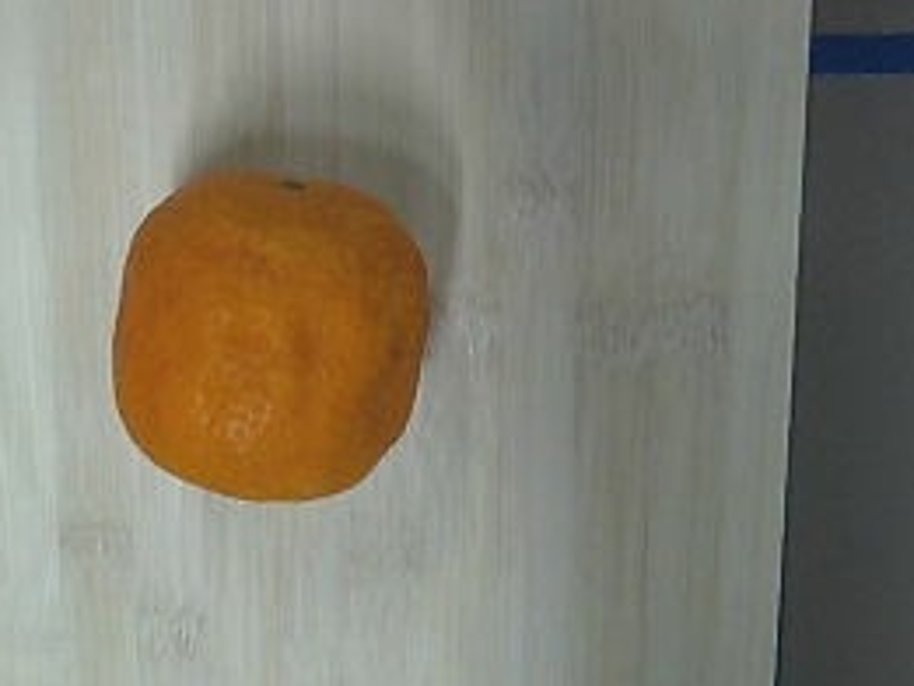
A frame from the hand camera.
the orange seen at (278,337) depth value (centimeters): 34.3
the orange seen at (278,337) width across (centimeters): 7.0
